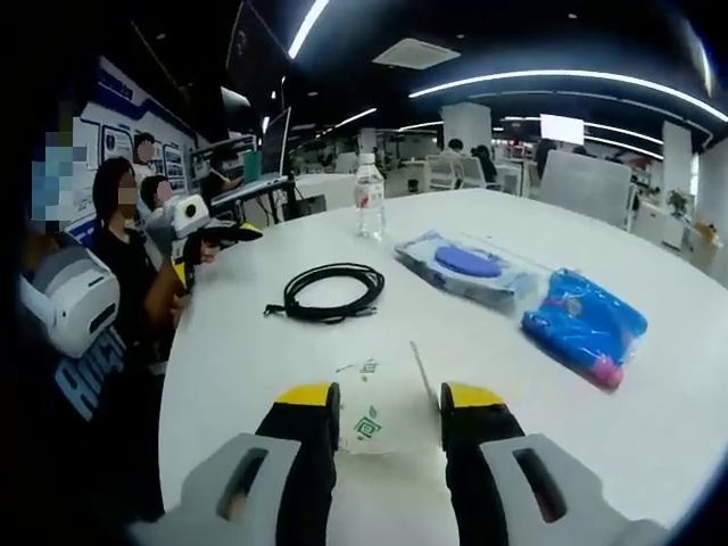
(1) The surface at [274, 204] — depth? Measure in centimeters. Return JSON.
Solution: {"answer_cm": 164.2}
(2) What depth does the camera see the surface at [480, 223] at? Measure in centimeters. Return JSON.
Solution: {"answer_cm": 56.0}
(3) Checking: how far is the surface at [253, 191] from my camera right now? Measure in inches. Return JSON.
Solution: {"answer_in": 25.0}
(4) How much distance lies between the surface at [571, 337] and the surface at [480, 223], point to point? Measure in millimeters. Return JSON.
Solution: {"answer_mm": 434}
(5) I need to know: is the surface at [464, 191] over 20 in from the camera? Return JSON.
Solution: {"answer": true}
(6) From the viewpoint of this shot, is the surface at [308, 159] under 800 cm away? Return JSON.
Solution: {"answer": true}
